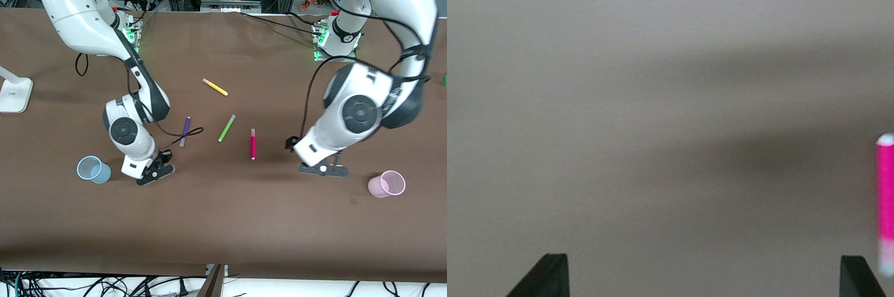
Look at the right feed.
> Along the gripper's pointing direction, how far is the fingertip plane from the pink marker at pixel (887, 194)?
0.236 m.
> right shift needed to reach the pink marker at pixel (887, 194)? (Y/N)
Y.
